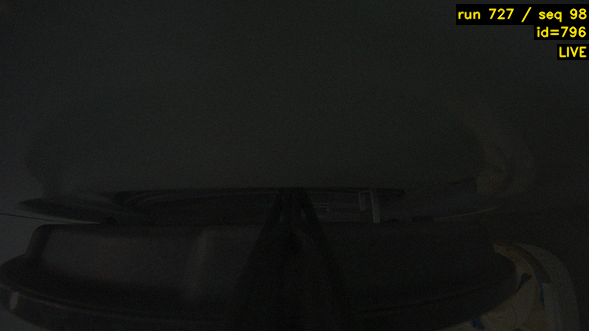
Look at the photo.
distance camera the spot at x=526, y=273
336 mm
